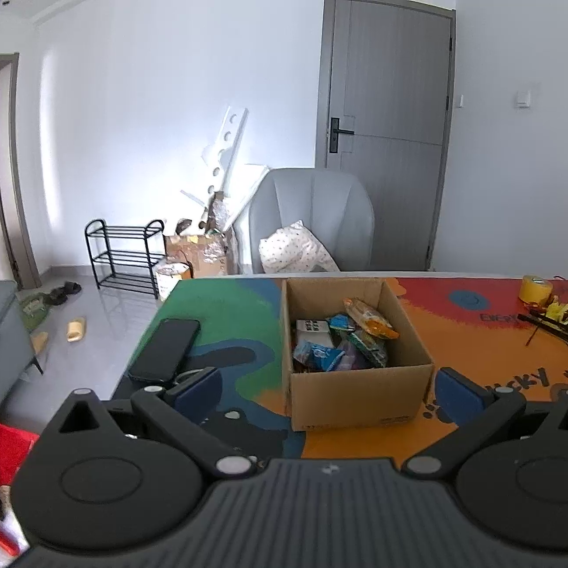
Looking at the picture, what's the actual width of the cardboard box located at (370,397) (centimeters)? About 16.5 centimeters, judging by the image.
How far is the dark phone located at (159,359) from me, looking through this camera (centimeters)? Estimated at 43.5 centimeters.
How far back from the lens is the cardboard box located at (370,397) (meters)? 0.339 meters.
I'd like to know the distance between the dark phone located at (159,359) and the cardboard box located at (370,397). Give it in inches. Around 12.4 inches.
